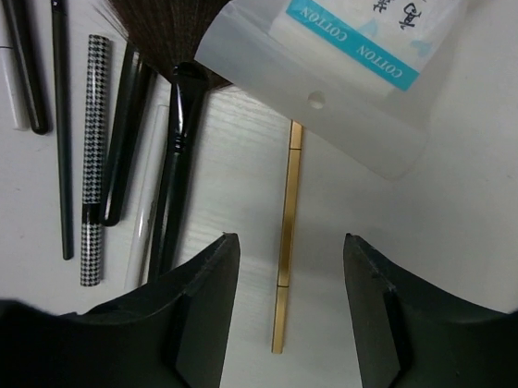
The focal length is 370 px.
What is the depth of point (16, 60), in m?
0.178
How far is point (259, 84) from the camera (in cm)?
16.7
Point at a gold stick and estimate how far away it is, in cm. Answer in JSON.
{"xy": [296, 138], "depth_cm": 18.4}
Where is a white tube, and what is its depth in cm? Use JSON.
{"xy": [141, 232], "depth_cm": 19.3}
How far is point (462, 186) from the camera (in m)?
0.190
